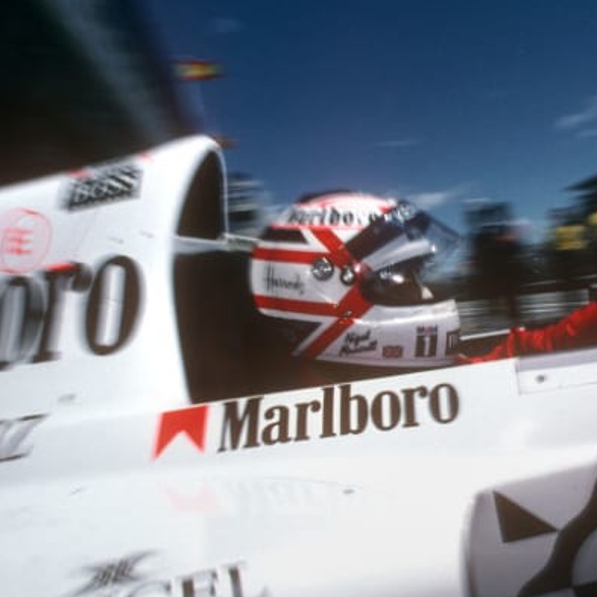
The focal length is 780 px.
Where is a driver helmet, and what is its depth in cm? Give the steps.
Location: (357, 283)
Edge pixels: (259, 240), (459, 328)
Span in the image = √((459 - 259)² + (328 - 240)²) = 219 px
Physical span ≈ 30.5 cm
Depth = focal length × physical span / span in the image = 780 × 30.5 / 219 = 108.6 cm
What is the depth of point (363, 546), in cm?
60.3
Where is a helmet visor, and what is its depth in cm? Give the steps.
Location: (404, 237)
Edge pixels: (347, 240), (459, 236)
Span in the image = √((459 - 347)² + (240 - 236)²) = 112 px
Physical span ≈ 16.3 cm
Depth = focal length × physical span / span in the image = 780 × 16.3 / 112 = 113.5 cm
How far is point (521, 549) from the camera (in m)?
0.64
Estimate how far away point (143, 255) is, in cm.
82.4
